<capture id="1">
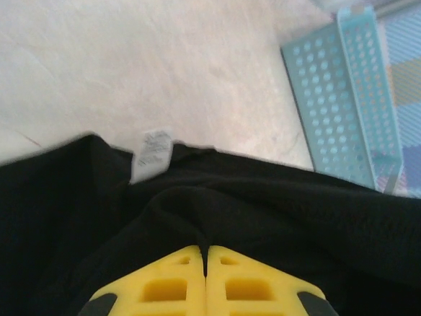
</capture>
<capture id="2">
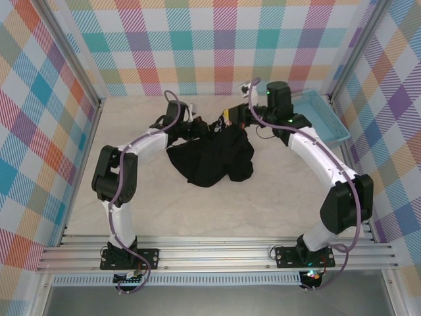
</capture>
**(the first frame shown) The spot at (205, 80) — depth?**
Estimated at 28 cm.

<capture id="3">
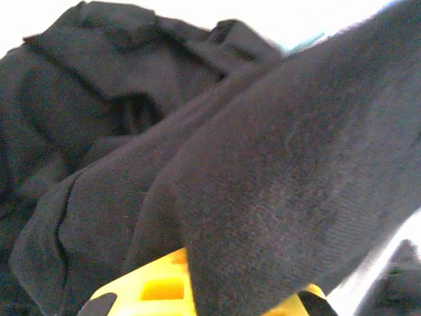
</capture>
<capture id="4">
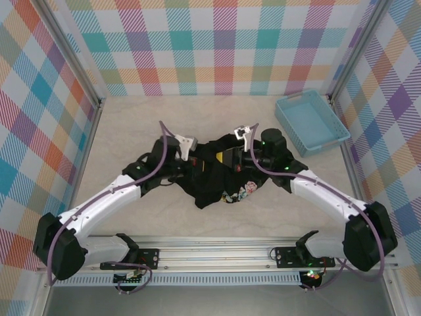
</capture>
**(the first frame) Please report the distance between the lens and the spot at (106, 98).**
20 cm or so.

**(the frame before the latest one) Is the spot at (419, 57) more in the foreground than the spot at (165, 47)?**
Yes.

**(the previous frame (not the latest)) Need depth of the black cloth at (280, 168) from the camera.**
7 cm.

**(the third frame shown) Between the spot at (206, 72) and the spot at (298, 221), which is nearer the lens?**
The spot at (298, 221), by the look of it.

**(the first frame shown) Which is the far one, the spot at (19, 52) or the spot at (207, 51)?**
The spot at (207, 51) is more distant.

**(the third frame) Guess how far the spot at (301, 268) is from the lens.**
I'd estimate 6 cm.

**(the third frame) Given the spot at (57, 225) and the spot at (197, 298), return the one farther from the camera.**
The spot at (57, 225), I'd say.

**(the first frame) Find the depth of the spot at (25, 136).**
Roughly 16 cm from the viewpoint.

